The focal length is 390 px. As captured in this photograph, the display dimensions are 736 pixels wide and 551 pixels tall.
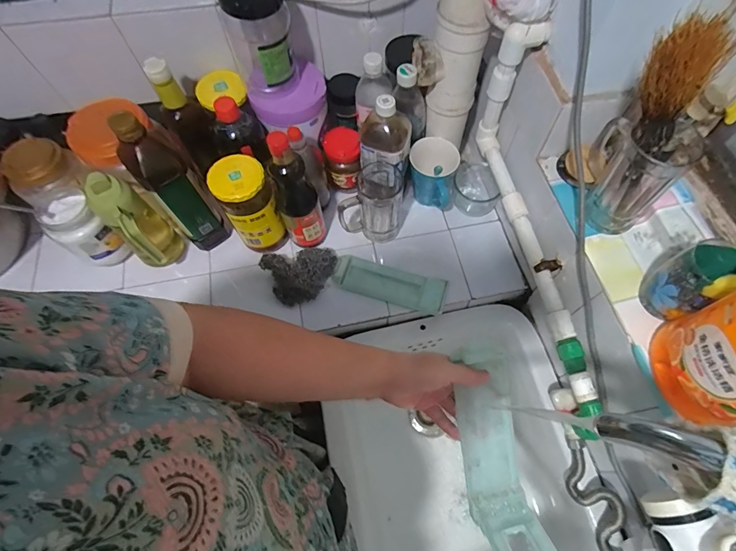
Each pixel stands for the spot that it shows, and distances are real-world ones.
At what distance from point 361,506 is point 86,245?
2.181 feet

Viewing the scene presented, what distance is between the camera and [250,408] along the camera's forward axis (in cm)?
43.3

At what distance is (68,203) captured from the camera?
664mm

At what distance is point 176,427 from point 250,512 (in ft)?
0.25

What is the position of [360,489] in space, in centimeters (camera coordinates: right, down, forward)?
(-1.3, 41.5, 75.0)

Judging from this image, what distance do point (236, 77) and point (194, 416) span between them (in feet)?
2.01

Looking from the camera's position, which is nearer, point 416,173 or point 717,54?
point 717,54

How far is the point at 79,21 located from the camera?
607mm

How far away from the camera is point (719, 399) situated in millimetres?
353

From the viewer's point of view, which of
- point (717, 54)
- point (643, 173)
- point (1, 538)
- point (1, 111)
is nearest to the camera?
point (1, 538)

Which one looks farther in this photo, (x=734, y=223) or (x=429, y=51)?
(x=429, y=51)

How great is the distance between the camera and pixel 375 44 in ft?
2.30

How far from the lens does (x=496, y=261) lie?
2.502 ft

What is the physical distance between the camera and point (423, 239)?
0.76 m

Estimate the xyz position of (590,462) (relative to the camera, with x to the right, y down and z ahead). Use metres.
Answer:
(0.348, 0.293, 0.581)

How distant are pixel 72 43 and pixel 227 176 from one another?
30.8 cm

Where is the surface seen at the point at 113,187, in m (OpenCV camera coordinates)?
(-0.368, -0.128, 0.598)

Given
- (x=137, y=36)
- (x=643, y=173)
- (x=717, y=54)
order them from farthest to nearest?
(x=137, y=36)
(x=643, y=173)
(x=717, y=54)

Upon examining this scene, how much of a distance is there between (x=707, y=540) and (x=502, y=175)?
523 millimetres

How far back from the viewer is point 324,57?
28.03 inches

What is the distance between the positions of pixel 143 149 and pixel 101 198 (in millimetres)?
106

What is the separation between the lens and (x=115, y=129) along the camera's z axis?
1.691 feet

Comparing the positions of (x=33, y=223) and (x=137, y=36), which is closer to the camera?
(x=137, y=36)
